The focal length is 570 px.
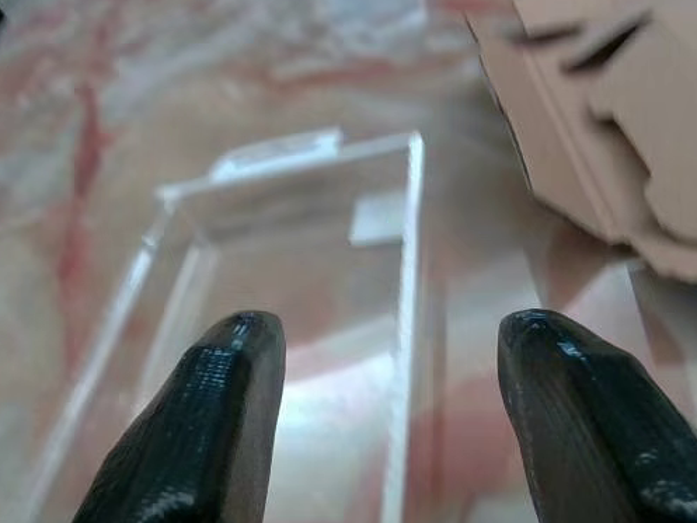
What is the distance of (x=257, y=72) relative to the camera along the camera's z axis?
0.296m

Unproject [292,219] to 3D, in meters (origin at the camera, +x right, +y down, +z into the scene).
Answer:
(-0.020, -0.014, 0.201)

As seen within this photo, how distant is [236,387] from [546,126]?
136 mm

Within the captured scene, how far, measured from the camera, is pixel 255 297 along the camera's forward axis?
0.595 ft

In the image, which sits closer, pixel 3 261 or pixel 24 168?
pixel 3 261

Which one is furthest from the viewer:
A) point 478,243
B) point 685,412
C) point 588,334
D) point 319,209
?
point 319,209

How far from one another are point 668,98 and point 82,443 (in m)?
0.196

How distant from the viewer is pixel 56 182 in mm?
296

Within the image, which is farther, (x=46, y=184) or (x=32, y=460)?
(x=46, y=184)

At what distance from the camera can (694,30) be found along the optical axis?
0.174 meters

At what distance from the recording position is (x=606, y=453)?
0.062 meters

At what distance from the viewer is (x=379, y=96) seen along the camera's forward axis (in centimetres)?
23.7

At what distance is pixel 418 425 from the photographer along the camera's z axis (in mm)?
132

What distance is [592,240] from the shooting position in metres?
0.150

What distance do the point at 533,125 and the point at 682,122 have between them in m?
0.038

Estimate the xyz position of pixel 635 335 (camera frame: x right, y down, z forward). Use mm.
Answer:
(66, 17, 129)

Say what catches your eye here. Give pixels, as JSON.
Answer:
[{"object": "clear tray", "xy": [303, 276]}]

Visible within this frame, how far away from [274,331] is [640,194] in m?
0.103
